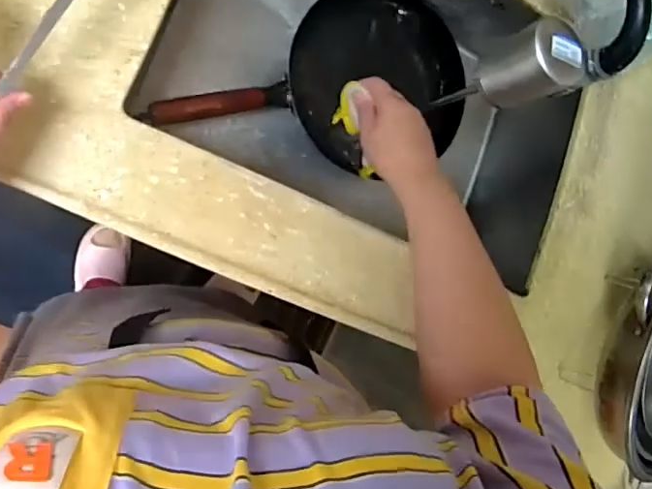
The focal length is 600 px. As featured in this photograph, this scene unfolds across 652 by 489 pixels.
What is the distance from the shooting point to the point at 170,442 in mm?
290

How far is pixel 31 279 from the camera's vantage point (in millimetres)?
1258

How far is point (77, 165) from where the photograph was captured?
1.803ft

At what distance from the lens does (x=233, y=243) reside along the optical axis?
616 millimetres

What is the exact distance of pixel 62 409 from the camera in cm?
28.5

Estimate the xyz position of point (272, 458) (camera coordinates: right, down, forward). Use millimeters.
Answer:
(-22, 111, 299)

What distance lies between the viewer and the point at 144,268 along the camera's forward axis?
59.77 inches

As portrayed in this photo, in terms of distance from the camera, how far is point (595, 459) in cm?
80.2

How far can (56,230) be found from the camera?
124.4 centimetres

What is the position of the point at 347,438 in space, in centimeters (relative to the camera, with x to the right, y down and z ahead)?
(1.7, 10.8, 32.7)

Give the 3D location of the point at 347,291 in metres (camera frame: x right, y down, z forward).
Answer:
(0.026, 0.053, 0.674)

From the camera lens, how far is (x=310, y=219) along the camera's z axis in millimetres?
648
